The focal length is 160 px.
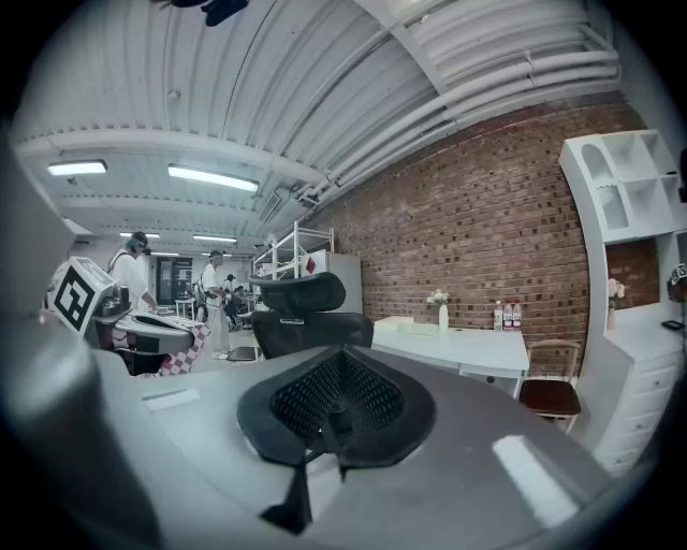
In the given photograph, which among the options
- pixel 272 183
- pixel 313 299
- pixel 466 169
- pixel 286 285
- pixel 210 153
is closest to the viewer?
pixel 286 285

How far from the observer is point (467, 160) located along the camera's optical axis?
1.096m

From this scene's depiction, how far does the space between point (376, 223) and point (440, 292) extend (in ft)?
3.586

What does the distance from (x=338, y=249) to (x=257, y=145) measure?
6.104 ft

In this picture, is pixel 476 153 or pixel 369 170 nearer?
pixel 476 153

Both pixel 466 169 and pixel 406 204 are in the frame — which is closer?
pixel 466 169

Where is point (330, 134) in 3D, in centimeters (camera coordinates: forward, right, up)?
(164.4, -16.4, 163.8)

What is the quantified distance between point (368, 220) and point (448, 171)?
1.058 m

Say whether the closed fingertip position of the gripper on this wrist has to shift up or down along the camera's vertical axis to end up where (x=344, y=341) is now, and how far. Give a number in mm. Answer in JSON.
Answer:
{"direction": "down", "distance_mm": 198}

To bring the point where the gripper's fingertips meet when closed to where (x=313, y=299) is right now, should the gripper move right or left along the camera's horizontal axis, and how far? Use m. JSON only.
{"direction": "left", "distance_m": 0.090}

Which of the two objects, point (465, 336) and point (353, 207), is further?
point (353, 207)

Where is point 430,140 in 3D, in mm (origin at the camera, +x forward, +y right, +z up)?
(1304, 911, 1344)

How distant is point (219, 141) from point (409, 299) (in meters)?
2.852

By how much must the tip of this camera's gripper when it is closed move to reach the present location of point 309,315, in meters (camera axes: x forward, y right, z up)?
(0.427, -0.108, -0.104)

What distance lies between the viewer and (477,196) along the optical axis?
1.076 m

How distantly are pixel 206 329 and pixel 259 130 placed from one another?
2328mm

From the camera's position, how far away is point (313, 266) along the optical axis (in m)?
1.772

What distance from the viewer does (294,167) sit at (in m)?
2.025

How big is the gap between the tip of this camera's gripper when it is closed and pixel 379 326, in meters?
1.458

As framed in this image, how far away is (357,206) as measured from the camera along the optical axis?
2.153 meters

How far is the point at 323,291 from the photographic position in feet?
1.716

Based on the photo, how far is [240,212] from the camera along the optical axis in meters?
3.273

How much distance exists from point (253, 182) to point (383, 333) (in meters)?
2.390

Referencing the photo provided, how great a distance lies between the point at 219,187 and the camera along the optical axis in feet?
7.824

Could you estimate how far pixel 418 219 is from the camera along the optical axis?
1507 mm

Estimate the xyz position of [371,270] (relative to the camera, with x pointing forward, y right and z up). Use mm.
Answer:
(1945, 345, -12)

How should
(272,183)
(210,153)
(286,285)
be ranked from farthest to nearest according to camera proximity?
(272,183) > (210,153) > (286,285)
